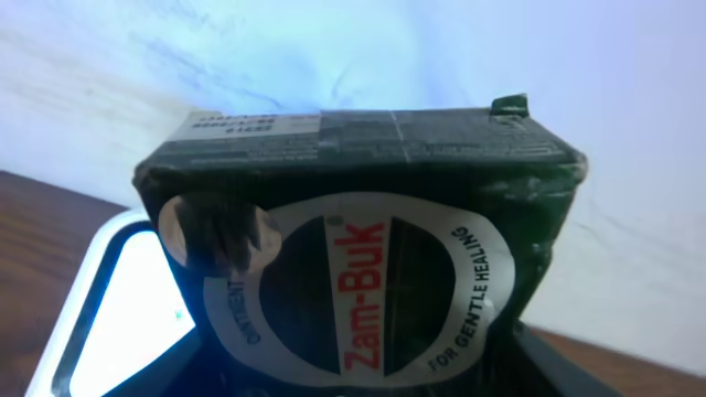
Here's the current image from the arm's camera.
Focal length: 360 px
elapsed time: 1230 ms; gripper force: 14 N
### What's the additional depth of the surface at (691, 256) compared with the surface at (210, 135), in centimeters? Digits only.
19.7

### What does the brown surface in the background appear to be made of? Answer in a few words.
Dark brown wood

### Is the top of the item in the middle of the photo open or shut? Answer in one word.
Shut

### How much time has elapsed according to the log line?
The elapsed time is 1230 ms.

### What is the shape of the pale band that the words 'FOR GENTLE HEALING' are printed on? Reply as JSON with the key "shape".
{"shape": "ring"}

